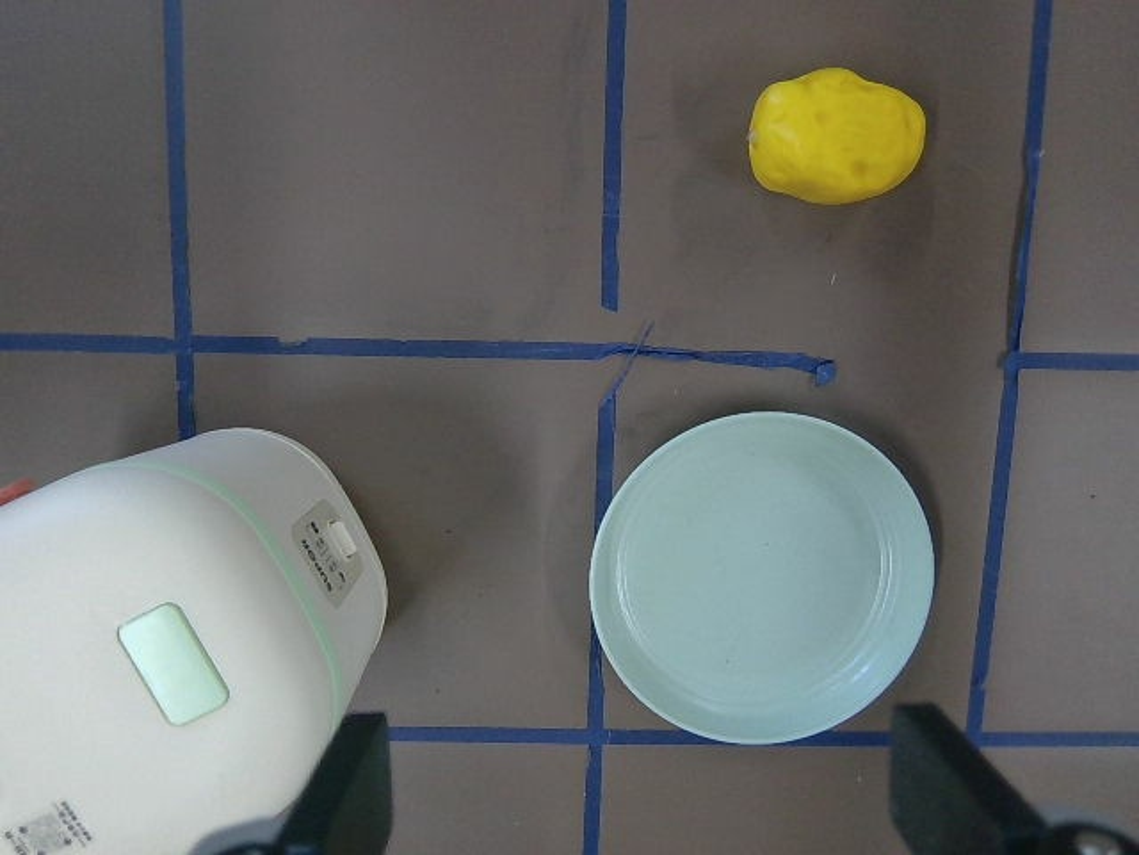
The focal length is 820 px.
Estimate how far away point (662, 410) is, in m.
0.486
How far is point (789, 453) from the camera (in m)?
0.480
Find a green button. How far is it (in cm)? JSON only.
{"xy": [168, 654], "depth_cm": 30.9}
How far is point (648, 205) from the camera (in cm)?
46.8
